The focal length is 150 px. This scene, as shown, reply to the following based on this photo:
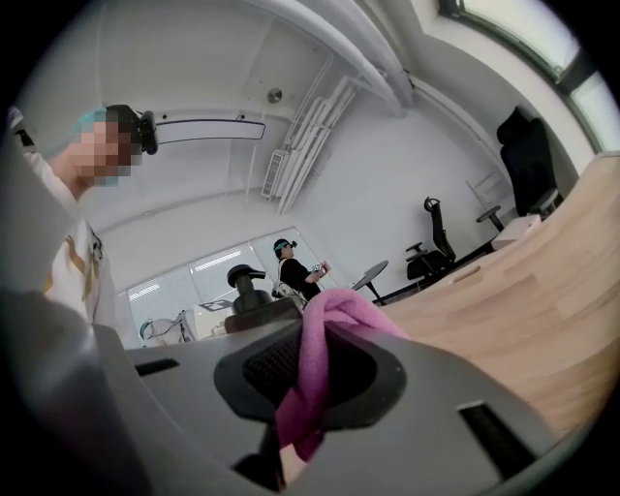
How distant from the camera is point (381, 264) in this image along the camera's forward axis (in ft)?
5.83

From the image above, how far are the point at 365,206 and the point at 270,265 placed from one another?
6.060 feet

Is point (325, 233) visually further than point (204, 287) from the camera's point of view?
Yes

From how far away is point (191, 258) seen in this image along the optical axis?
1884mm

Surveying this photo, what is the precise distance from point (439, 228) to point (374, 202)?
39.58 inches

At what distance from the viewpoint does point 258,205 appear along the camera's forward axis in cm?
293.2

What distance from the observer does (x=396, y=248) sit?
1995 millimetres

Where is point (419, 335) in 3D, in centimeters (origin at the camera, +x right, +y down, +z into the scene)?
(28.4, 23.4, 30.5)

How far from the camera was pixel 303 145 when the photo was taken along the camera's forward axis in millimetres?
1969

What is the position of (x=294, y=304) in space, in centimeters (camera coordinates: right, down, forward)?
(-1.9, 5.4, 13.4)

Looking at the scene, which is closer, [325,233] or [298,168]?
[298,168]

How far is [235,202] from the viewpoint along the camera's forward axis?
2708mm

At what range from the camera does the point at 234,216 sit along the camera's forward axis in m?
2.57

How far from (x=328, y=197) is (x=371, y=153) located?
1.04 metres

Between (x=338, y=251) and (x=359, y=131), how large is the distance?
6.837 feet

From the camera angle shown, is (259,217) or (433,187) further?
(259,217)

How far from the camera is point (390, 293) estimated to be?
224.1cm

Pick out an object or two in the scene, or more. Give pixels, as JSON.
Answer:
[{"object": "cloth", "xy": [315, 373]}, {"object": "dispenser", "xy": [246, 286]}]
